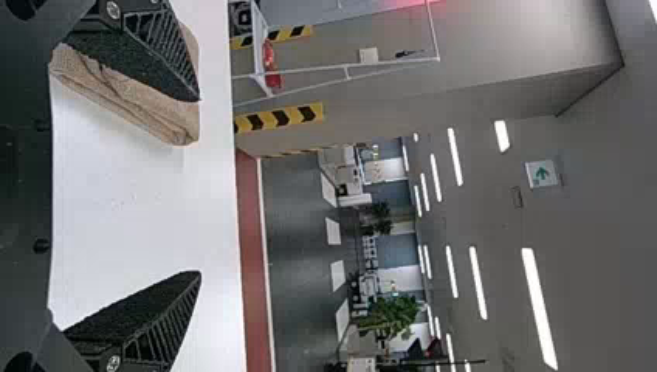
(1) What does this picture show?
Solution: A sideways view from a gripper shows its two black fingers over a white surface with a folded brown cloth, and a large indoor space with plants and ceiling lights beyond.
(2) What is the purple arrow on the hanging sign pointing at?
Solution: The arrow on the sign is green, not purple, and what it points at isn't clear.
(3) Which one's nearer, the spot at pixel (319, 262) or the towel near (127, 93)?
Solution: The towel near (127, 93).
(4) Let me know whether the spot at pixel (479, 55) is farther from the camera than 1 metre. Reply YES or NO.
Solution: YES.
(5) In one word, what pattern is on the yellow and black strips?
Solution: Chevrons
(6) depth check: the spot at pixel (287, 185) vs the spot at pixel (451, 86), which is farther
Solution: The spot at pixel (287, 185).
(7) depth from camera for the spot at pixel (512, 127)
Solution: 3.77 metres.
